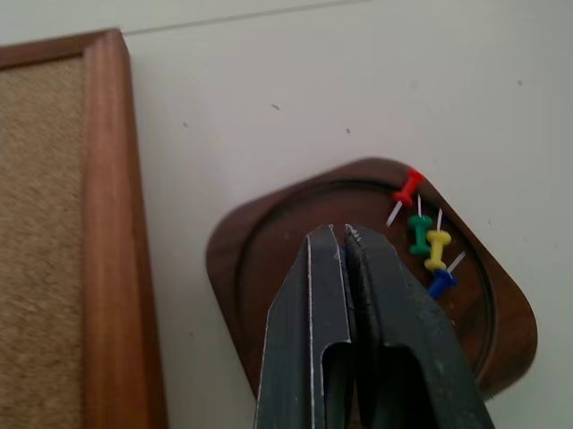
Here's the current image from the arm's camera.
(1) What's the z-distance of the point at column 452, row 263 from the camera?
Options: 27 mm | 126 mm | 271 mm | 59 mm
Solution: 126 mm
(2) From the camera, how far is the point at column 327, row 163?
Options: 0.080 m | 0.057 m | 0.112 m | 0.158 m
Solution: 0.158 m
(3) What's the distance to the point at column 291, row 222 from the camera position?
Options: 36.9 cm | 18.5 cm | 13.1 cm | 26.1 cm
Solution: 13.1 cm
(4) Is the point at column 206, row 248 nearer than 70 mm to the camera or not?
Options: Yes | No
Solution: No
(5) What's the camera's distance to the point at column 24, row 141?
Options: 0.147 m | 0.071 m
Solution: 0.147 m
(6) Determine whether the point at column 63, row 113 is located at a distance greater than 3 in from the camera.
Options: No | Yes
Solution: Yes
